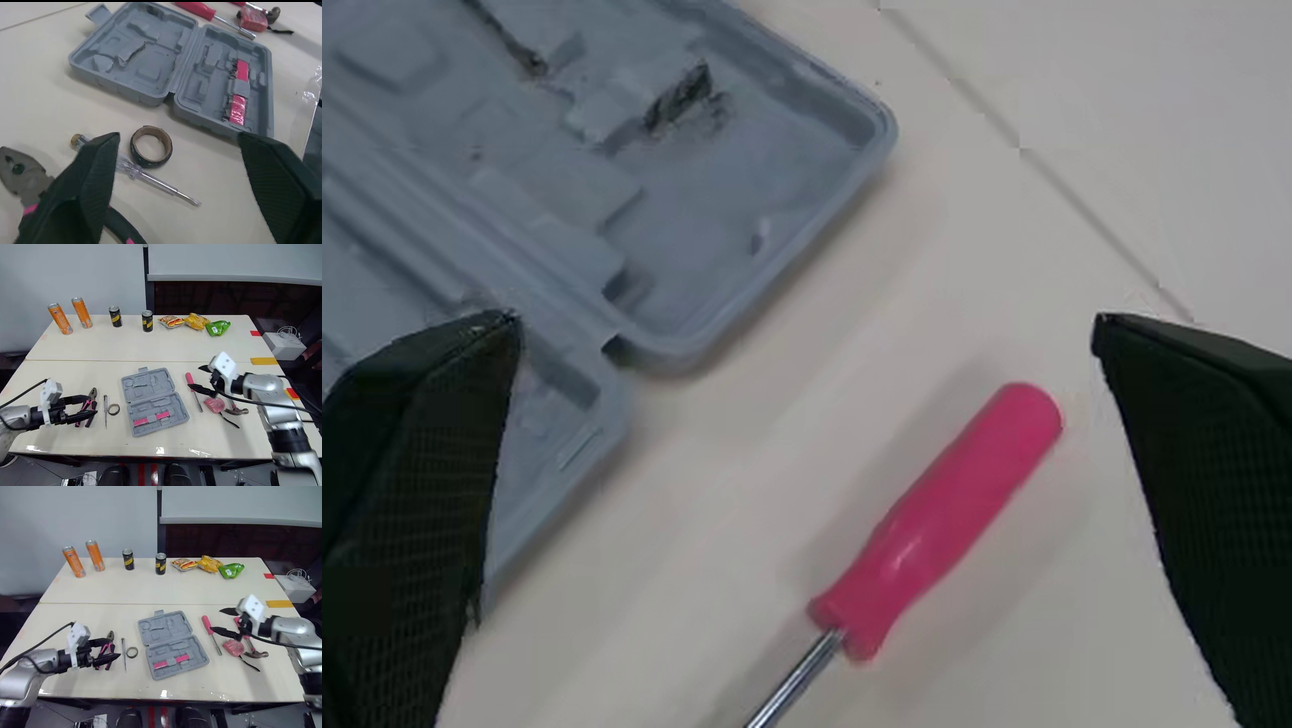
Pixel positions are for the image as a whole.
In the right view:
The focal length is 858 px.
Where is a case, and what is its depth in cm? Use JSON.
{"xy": [481, 122], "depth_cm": 25.7}
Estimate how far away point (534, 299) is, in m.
0.22
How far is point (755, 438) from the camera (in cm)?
22.5
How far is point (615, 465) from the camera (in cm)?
21.4
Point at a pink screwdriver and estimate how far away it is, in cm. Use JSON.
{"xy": [937, 517], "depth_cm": 20.3}
